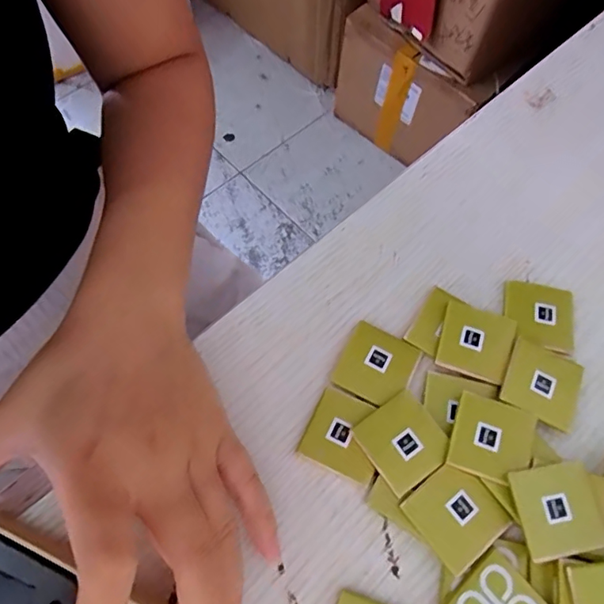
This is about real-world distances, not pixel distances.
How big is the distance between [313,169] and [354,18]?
1.031 feet

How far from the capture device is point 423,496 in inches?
9.09

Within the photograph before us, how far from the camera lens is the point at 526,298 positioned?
10.97 inches

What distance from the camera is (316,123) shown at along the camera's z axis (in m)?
1.242

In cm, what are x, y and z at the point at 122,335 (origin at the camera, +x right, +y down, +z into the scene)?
(-7.6, 1.4, 22.1)

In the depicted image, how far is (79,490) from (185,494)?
3.9cm

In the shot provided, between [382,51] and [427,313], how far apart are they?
0.896 m

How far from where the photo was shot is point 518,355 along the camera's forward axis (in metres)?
0.259

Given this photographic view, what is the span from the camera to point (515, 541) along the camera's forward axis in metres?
0.230

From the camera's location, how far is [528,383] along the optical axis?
0.829 feet

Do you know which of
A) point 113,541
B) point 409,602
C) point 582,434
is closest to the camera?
point 113,541

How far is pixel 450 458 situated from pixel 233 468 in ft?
0.318

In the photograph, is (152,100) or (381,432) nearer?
(381,432)

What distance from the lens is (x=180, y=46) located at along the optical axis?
31.1 cm

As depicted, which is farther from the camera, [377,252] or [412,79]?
[412,79]

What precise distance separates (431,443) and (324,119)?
1.122m

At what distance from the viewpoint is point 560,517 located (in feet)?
0.727

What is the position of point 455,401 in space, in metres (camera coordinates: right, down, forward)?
(0.074, 0.048, 0.252)

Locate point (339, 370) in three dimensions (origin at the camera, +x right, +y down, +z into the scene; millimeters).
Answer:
(19, 34, 260)

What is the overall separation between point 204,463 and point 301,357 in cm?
7.4

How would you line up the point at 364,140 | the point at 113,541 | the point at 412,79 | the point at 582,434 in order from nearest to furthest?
the point at 113,541
the point at 582,434
the point at 412,79
the point at 364,140

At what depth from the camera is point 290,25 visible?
1177 mm

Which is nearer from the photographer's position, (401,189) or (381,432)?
(381,432)
